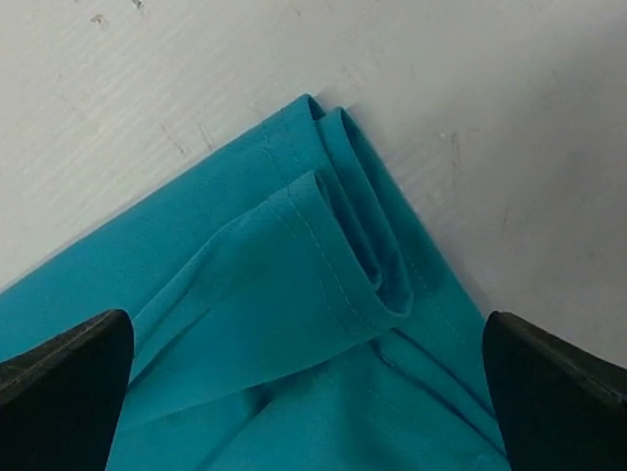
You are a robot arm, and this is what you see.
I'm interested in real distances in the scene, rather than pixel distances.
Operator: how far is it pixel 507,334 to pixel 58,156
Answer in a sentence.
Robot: As the crow flies, pixel 507,334 to pixel 58,156 is 174 millimetres.
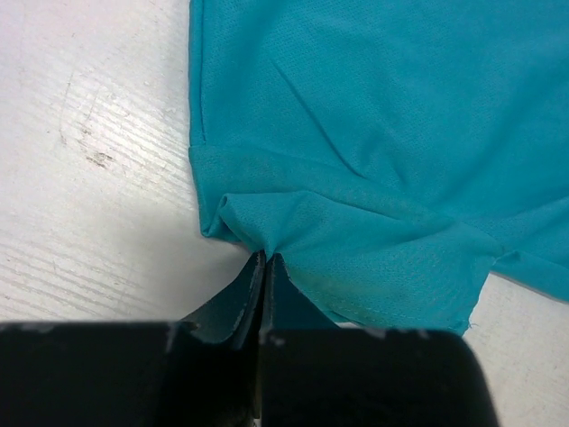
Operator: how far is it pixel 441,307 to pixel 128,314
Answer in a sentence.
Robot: As the crow flies, pixel 441,307 to pixel 128,314 is 157 millimetres.
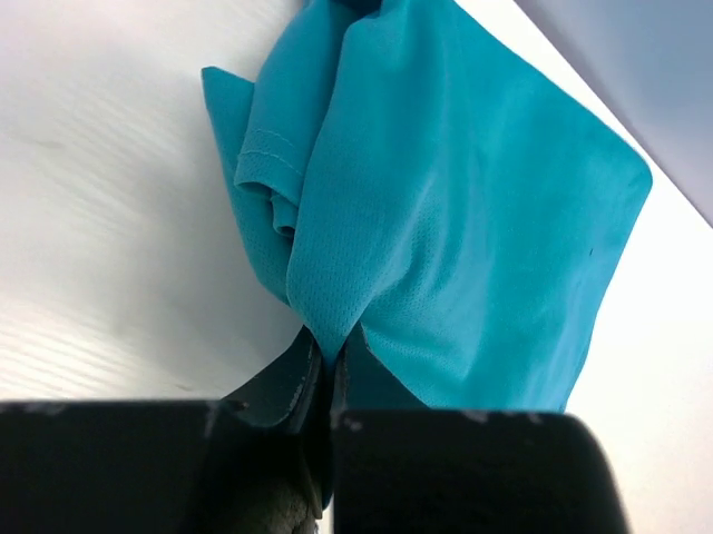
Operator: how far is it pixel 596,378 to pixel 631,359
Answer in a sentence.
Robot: As the crow flies, pixel 596,378 to pixel 631,359 is 35 millimetres.
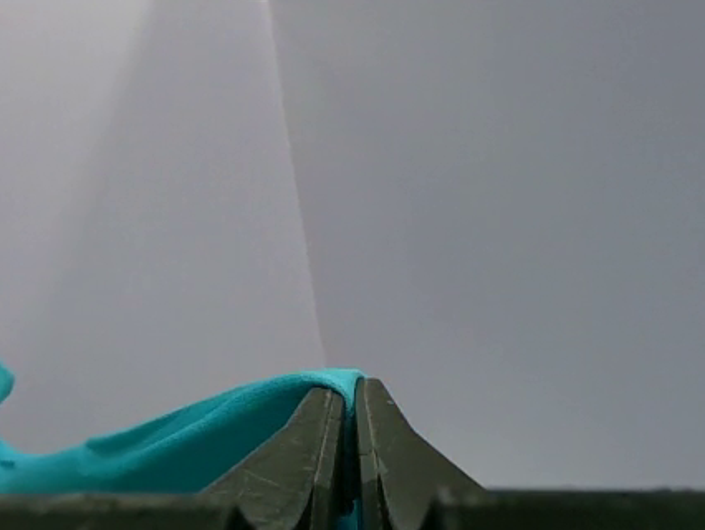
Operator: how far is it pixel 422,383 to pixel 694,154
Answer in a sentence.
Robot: As the crow flies, pixel 422,383 to pixel 694,154 is 556 millimetres.
